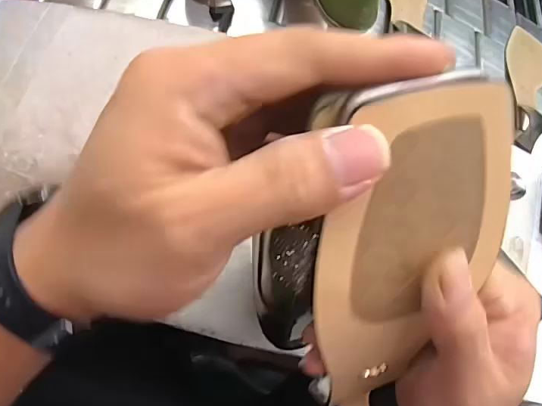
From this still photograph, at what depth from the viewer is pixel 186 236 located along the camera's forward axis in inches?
4.86

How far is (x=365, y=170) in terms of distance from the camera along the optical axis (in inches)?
5.11

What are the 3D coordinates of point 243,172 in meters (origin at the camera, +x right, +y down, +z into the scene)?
(-0.007, -0.008, 0.124)

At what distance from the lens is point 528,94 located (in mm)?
532

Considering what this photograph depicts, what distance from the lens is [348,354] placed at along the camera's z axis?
0.19m

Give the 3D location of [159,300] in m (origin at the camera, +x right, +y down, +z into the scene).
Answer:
(-0.034, 0.029, 0.137)

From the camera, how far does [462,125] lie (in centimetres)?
14.5

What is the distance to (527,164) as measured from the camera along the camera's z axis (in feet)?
1.58

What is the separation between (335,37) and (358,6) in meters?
0.30

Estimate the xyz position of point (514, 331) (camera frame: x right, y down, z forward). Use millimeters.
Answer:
(106, 49, 175)

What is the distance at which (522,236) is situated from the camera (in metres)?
0.42

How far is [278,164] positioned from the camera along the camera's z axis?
0.12 meters

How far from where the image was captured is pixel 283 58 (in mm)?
128
